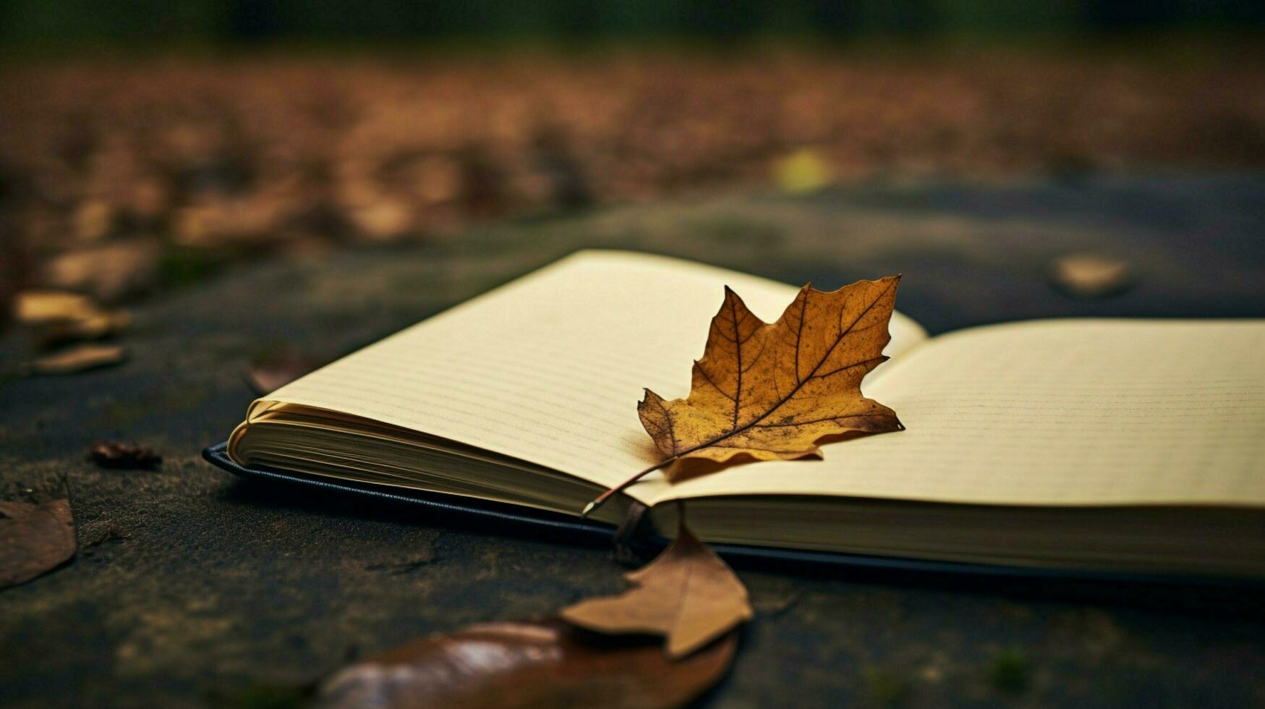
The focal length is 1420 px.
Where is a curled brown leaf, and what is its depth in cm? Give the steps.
Position in the image: (672, 600)
Opposite edges: (563, 618), (746, 587)
Size in the image = sqrt((746 - 563)**2 + (618 - 587)**2) = 186 px
Actual size ~ 4.4 cm
Depth = focal length * actual size / size in the image = 1420 * 4.4 / 186 = 33.6 cm
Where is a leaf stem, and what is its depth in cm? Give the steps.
Position in the image: (625, 485)
Opposite edges: (579, 513), (678, 455)
Size in the image = sqrt((678 - 579)**2 + (513 - 455)**2) = 115 px
Actual size ~ 2.9 cm
Depth = focal length * actual size / size in the image = 1420 * 2.9 / 115 = 35.8 cm
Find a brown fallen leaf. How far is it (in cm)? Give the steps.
Position in the image: (776, 380)
Opposite edges: (584, 511), (895, 304)
Size in the image = sqrt((895 - 584)**2 + (511 - 304)**2) = 374 px
Actual size ~ 10.3 cm
Depth = focal length * actual size / size in the image = 1420 * 10.3 / 374 = 39.1 cm
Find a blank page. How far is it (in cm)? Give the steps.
Position in the image: (555, 364)
Opposite edges: (252, 409), (915, 323)
Size in the image = sqrt((915 - 252)**2 + (409 - 323)**2) = 669 px
Actual size ~ 20.3 cm
Depth = focal length * actual size / size in the image = 1420 * 20.3 / 669 = 43.1 cm
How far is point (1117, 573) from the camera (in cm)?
33.8
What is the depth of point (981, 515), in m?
0.342
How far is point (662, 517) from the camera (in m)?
0.363
